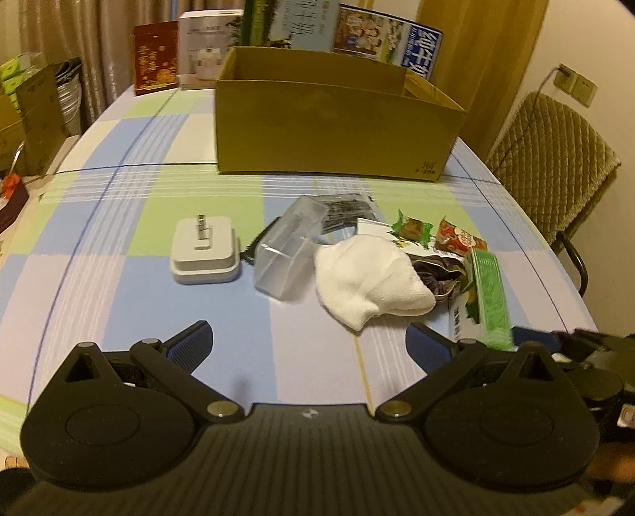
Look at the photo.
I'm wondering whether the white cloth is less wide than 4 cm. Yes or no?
no
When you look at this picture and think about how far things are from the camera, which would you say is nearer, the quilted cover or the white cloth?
white cloth
